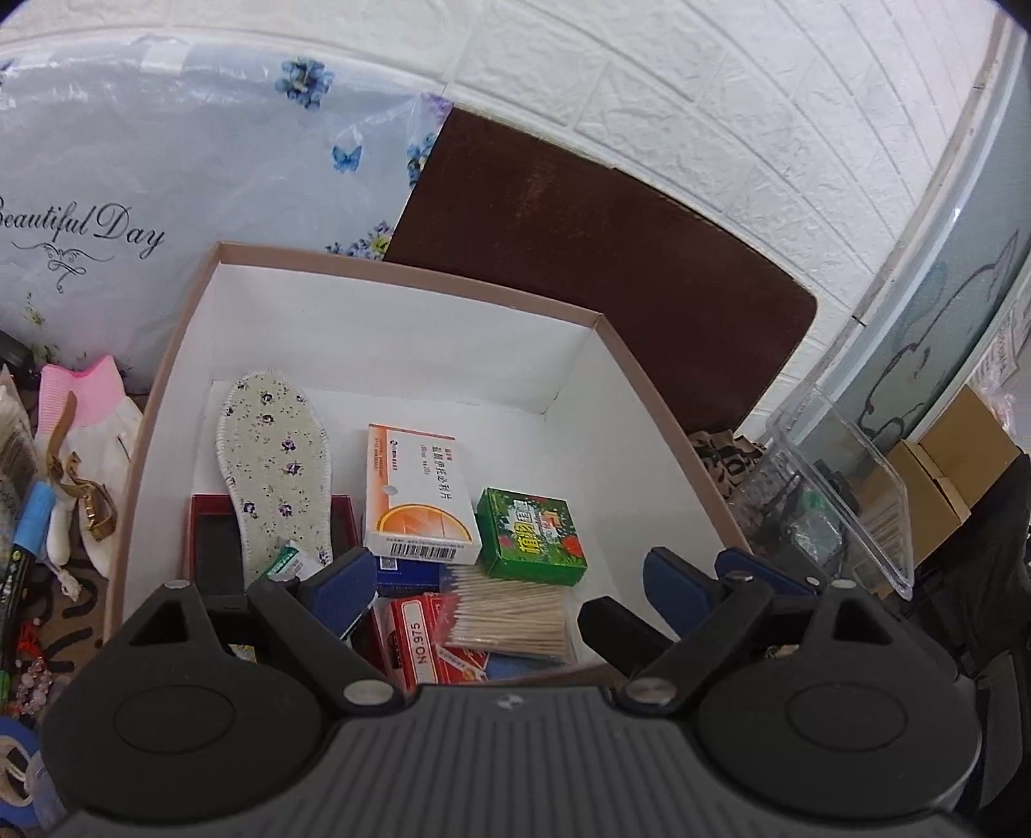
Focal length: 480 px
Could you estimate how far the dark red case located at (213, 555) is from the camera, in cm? 22.3 cm.
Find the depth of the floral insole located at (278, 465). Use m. 0.267 m.
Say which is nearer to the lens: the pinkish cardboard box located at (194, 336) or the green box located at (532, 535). The pinkish cardboard box.
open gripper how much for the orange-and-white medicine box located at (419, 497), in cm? 6.4 cm.
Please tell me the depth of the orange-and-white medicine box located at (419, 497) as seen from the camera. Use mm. 278 mm.
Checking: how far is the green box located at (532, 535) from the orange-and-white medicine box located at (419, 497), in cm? 7.2 cm.
